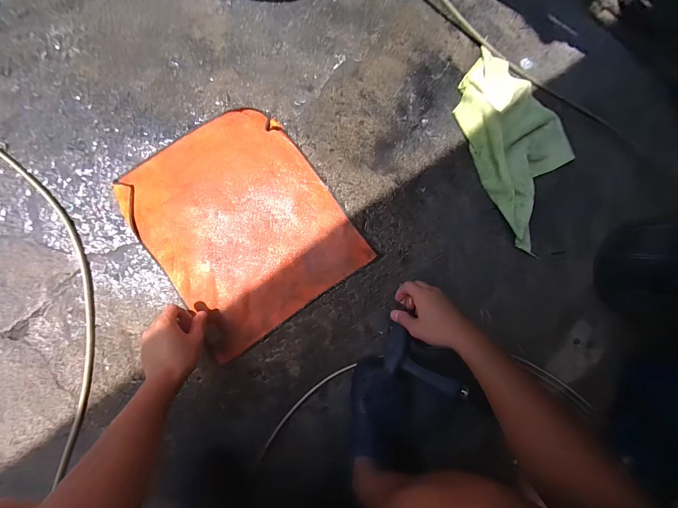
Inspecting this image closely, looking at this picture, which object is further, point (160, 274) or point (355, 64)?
point (355, 64)

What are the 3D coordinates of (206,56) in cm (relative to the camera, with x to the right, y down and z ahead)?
(-27.4, -40.6, 60.5)

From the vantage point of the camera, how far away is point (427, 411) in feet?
2.05

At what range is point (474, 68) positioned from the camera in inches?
26.31

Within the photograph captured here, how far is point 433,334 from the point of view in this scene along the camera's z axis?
452 millimetres

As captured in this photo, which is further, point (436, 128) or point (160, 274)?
point (436, 128)

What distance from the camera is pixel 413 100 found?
650 mm

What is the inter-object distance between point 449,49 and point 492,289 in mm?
555

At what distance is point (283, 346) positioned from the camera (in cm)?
59.8

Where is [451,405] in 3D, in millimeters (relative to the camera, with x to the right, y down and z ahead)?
(240, 324, 627)

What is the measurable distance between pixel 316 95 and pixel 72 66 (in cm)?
48.2

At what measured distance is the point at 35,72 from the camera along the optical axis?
0.57 m

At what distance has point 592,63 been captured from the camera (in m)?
0.73

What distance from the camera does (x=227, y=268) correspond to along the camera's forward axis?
1.911 feet

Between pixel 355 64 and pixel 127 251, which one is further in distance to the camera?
pixel 355 64

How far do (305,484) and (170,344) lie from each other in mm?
399

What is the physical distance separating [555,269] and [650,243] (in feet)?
0.56

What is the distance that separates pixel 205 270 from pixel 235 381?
0.23 m

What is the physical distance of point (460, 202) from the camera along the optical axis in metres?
0.64

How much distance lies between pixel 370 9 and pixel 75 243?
77.6 centimetres

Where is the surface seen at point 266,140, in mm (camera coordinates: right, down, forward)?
(-148, -232, 599)
